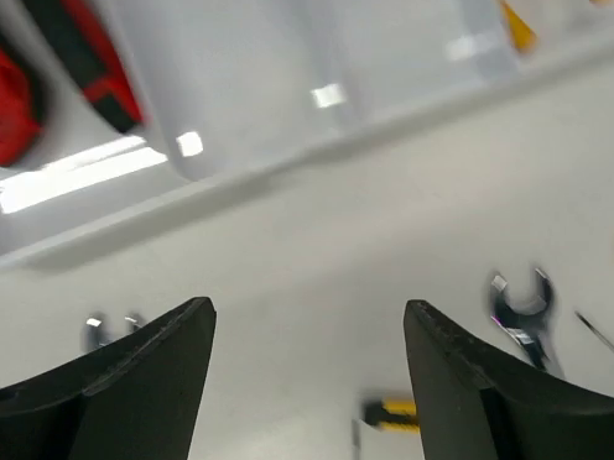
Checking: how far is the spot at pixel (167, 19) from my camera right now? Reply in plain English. The depth of the spot at pixel (167, 19) is 9.0 inches.
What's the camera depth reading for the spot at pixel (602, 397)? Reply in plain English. The spot at pixel (602, 397) sits 2.8 inches from the camera.
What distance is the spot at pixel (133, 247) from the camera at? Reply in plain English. The z-distance from the camera to the spot at pixel (133, 247) is 9.3 inches.
